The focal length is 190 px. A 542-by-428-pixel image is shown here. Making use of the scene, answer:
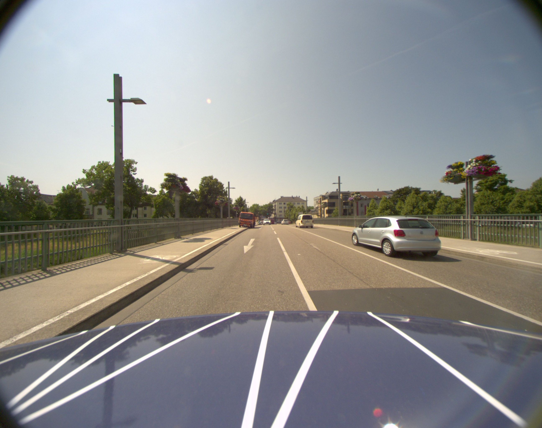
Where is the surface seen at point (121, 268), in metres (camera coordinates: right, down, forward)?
(-4.57, 1.59, 5.78)

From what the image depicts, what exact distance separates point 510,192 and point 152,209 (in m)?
109

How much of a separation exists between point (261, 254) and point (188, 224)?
826cm

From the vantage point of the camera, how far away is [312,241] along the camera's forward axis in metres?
11.4

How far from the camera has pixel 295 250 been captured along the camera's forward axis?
889cm

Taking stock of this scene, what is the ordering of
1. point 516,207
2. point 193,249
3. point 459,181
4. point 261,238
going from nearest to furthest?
point 193,249 < point 459,181 < point 261,238 < point 516,207

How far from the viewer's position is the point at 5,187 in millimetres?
49784

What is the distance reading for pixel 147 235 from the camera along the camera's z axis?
9.29 m

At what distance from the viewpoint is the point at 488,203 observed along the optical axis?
44.3 meters

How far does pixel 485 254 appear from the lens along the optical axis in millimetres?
7025

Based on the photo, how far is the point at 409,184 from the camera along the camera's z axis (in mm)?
61325

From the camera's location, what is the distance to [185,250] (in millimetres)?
8727

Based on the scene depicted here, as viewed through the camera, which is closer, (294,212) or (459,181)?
(459,181)

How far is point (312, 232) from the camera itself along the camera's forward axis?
60.2 ft

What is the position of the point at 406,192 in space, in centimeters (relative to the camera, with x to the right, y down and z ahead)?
(4500, -778, 6389)

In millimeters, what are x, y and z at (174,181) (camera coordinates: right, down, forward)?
(-6006, -2121, 11763)

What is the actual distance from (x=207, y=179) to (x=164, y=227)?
5015cm

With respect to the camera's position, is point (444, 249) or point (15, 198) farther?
point (15, 198)

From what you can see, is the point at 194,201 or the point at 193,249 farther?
the point at 194,201

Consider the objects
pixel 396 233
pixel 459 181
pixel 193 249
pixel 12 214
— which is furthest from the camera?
pixel 12 214

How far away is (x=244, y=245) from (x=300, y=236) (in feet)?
17.3

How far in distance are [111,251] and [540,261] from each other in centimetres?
1438

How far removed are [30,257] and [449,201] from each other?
6653cm
